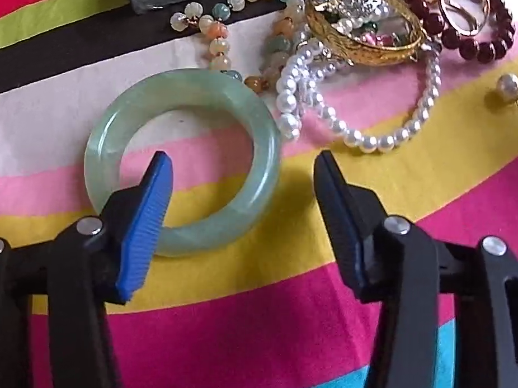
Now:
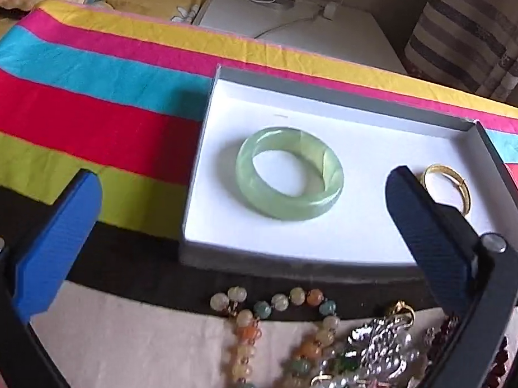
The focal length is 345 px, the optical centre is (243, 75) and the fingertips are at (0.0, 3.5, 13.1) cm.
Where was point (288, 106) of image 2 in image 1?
out of view
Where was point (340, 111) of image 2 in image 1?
out of view
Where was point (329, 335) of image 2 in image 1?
[297, 10]
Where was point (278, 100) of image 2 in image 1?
out of view
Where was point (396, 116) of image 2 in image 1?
out of view
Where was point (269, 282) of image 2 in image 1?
out of view
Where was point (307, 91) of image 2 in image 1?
out of view
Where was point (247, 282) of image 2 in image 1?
[200, 0]
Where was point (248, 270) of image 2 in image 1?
out of view
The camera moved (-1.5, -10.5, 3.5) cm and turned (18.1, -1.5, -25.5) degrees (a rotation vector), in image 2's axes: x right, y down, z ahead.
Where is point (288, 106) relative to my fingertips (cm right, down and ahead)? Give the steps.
Same point in image 1: out of view, so can't triangulate
Depth ~ 31.1 cm
Right of the camera = (x - centre x) * depth / focal length = (288 - 243) * 31.1 / 345 = 4.1 cm
Down from the camera = (y - centre y) * depth / focal length = (106 - 75) * 31.1 / 345 = 2.8 cm
Offset = (right, down, depth) - fingertips = (4.1, 2.8, 31.1) - (0.0, 3.5, 13.1) = (4.1, -0.7, 18.0) cm
Between the fingers? no
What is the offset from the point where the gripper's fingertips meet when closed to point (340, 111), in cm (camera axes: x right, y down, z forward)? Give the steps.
Same point in image 1: out of view, so can't triangulate
Depth ~ 31.4 cm
Right of the camera ~ 9.1 cm
Down from the camera ~ 3.4 cm
Offset = (right, down, depth) - fingertips = (9.1, 3.4, 31.4) - (0.0, 3.5, 13.1) = (9.1, -0.1, 18.3) cm
Between the fingers? no
